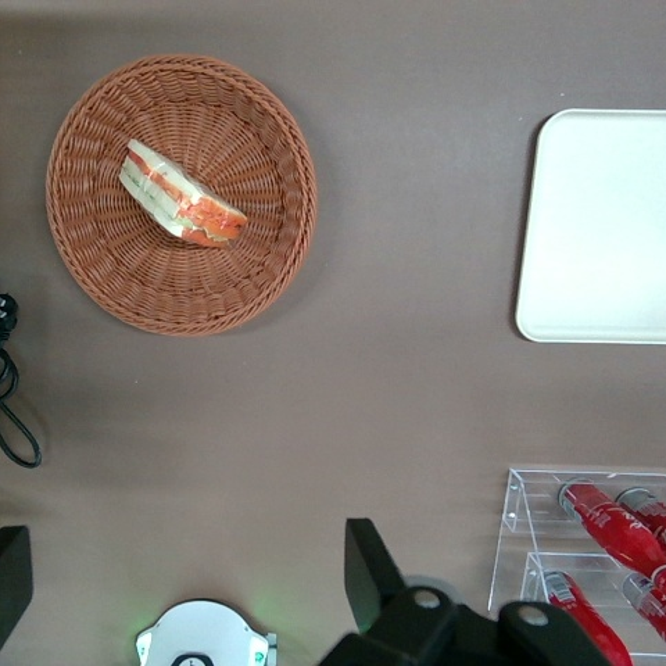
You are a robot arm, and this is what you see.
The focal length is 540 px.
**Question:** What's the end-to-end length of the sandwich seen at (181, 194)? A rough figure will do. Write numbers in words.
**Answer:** fourteen centimetres

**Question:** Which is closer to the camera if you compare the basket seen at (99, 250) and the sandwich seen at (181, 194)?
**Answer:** the sandwich

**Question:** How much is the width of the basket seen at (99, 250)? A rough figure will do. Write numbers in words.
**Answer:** twenty-nine centimetres

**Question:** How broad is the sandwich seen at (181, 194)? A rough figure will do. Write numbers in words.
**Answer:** five centimetres

